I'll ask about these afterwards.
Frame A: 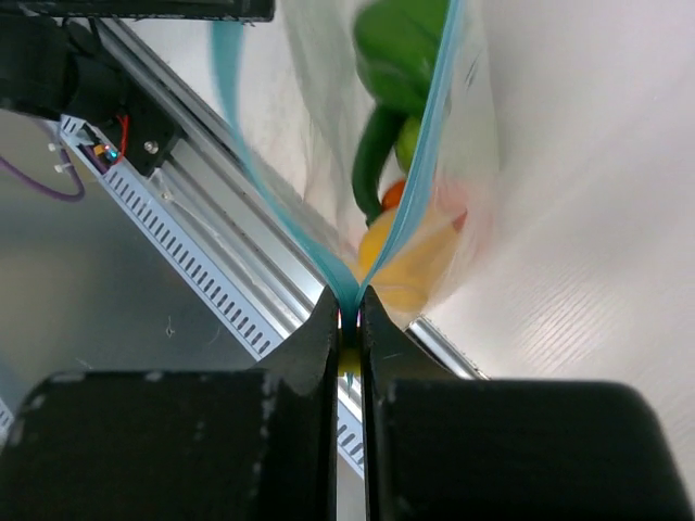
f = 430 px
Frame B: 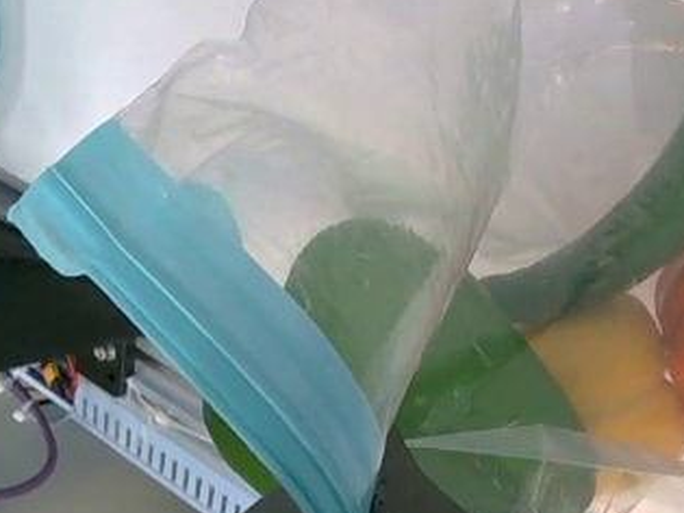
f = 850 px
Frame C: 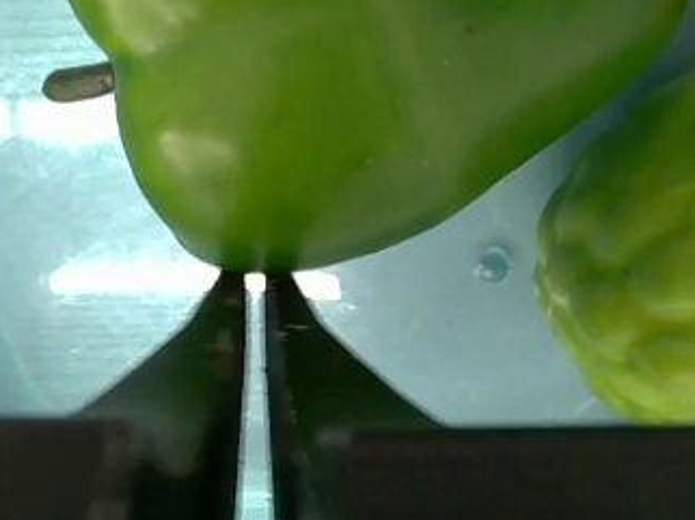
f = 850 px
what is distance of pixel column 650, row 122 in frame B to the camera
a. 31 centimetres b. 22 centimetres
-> a.
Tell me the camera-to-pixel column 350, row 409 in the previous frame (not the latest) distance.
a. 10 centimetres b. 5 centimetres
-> a.
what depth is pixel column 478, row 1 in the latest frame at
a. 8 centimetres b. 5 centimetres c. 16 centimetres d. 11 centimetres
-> d.
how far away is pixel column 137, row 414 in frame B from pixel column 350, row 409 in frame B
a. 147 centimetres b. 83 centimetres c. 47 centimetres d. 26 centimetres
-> c.
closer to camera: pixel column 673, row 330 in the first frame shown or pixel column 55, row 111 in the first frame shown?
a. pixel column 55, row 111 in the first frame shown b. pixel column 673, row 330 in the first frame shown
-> b.
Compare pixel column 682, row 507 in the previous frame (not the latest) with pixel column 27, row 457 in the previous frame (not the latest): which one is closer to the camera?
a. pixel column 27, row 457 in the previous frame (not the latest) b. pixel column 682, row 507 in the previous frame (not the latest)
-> b.
